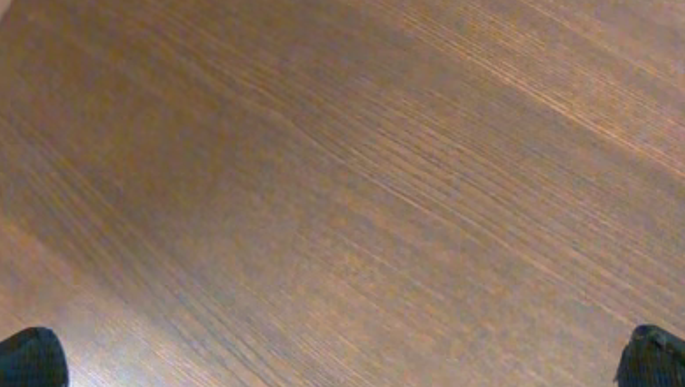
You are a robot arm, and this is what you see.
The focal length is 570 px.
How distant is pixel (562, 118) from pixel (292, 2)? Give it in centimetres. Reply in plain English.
The distance separating pixel (292, 2) and pixel (562, 118) is roughly 21.9 cm.
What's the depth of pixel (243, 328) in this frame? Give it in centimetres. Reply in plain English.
In camera coordinates, pixel (243, 328) has a depth of 41.3 cm.
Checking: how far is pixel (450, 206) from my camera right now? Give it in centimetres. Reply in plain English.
From where the picture was taken, pixel (450, 206) is about 39.6 cm away.
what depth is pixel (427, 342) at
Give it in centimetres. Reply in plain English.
The camera sees pixel (427, 342) at a depth of 38.9 cm.
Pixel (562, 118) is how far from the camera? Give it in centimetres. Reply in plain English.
Pixel (562, 118) is at a depth of 38.9 cm.
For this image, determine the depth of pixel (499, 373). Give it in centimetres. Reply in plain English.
From where the picture was taken, pixel (499, 373) is about 37.9 cm away.
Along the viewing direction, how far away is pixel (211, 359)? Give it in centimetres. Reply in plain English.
In this image, the depth of pixel (211, 359) is roughly 41.5 cm.
